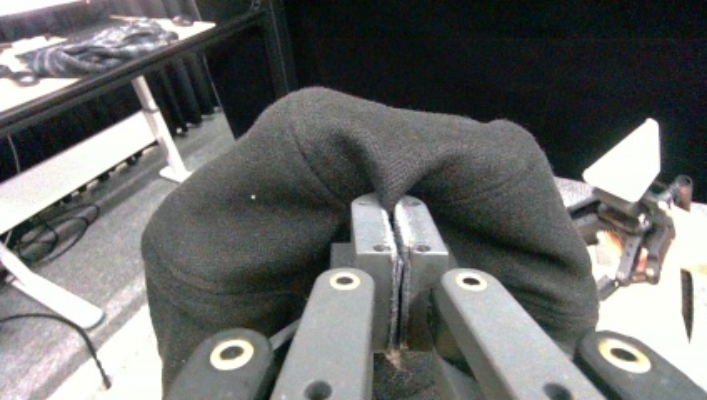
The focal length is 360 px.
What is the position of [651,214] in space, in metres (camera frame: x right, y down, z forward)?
(0.292, 0.014, 0.353)

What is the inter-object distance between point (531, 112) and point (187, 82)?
1.904m

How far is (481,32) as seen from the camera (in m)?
1.148

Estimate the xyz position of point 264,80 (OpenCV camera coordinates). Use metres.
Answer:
(-0.365, -0.488, 1.474)

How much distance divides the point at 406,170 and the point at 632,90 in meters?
1.312

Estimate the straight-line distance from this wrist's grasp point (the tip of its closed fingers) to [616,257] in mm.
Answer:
371

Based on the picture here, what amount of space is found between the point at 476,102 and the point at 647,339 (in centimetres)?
101.7

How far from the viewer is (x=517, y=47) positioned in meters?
1.130

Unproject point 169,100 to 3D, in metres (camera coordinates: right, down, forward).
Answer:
(-1.079, -0.583, 2.106)

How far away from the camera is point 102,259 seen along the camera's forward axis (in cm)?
147.0

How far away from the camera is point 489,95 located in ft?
4.160

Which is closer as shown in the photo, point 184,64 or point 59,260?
point 59,260

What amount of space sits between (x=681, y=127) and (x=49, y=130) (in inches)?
91.92

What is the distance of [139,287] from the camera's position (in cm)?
134.5

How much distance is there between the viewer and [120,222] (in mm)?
1633

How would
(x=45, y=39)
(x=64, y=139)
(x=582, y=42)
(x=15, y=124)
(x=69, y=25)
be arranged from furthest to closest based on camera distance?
(x=64, y=139) > (x=69, y=25) > (x=45, y=39) > (x=582, y=42) > (x=15, y=124)

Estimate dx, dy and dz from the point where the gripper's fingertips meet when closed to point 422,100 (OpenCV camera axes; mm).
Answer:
(255, -389, 1274)

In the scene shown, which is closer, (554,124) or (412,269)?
(412,269)

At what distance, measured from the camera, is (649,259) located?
0.343m

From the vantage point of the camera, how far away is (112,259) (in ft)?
4.810

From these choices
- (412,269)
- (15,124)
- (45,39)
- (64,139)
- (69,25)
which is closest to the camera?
(412,269)

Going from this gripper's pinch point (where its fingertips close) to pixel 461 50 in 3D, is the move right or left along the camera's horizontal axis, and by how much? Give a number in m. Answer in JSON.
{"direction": "right", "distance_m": 0.350}

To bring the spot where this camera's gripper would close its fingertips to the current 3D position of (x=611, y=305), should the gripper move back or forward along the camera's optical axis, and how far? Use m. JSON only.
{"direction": "forward", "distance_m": 0.357}

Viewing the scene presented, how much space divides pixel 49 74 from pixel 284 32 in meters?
0.745

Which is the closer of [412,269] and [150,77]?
[412,269]

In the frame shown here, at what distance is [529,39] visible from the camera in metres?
1.102

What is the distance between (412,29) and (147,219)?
138.4cm
